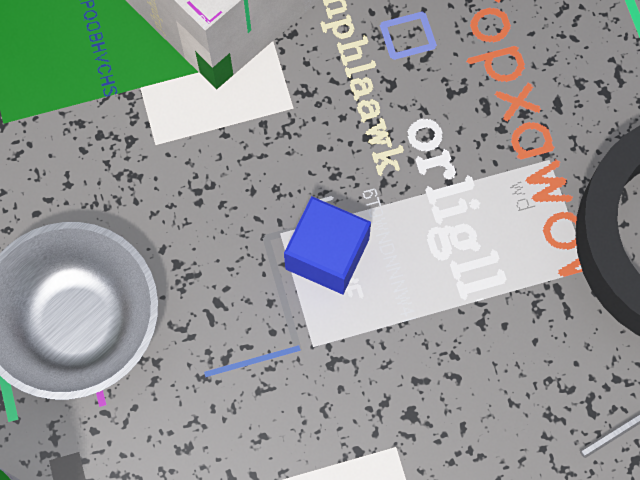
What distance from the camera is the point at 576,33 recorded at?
63.4 centimetres

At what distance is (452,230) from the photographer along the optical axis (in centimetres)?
60.5

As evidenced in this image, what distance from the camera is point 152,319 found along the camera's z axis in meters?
0.567

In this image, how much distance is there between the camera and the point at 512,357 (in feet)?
1.926

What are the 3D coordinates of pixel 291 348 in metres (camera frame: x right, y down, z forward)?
(-0.013, 0.048, 0.589)

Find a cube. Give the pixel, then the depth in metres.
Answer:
(327, 245), 0.573 metres

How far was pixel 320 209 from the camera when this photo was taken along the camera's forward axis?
57.8 centimetres

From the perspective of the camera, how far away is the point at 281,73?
628 millimetres

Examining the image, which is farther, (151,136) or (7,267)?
(151,136)

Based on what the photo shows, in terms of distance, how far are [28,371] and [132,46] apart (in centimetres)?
16.3

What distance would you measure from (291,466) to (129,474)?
0.069 m

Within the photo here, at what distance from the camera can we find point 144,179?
613 millimetres

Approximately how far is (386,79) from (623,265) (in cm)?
14.1

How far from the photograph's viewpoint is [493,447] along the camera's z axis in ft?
1.887

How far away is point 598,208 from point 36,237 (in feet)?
0.801

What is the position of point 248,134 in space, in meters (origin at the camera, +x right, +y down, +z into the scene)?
(-0.033, -0.049, 0.619)
